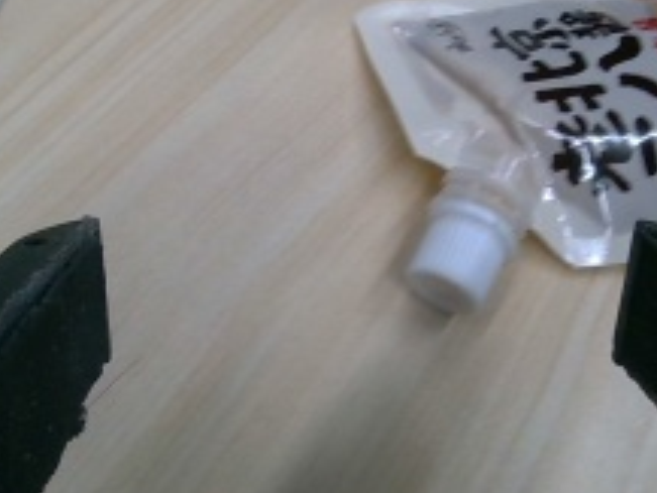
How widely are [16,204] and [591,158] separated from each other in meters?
0.131

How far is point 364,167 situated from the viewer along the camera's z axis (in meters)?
0.162

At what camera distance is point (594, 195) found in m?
0.154

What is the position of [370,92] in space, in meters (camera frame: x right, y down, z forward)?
(0.011, -0.041, 0.173)

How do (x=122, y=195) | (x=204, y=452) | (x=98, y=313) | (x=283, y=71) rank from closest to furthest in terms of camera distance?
1. (x=98, y=313)
2. (x=204, y=452)
3. (x=122, y=195)
4. (x=283, y=71)

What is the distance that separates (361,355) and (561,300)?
4.9 cm

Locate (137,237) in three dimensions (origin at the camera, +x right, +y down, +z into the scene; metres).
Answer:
(-0.042, -0.002, 0.145)

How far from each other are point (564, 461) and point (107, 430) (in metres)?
0.091

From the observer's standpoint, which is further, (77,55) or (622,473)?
(77,55)

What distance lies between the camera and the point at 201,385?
0.132 meters

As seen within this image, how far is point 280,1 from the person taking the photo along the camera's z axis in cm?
18.3

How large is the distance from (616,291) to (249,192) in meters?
0.089

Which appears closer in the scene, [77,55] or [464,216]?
[464,216]

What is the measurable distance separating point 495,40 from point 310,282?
0.279 ft

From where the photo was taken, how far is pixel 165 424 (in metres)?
0.128

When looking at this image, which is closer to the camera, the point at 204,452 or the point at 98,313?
the point at 98,313

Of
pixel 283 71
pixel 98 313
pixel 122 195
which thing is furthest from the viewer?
pixel 283 71

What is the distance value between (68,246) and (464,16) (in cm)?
14.3

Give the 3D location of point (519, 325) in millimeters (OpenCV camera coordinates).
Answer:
(42, 17, 149)

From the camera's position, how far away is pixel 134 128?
0.516 feet

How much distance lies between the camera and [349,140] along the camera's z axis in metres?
0.165

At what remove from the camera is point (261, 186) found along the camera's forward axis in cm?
15.5

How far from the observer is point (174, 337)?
13.6cm
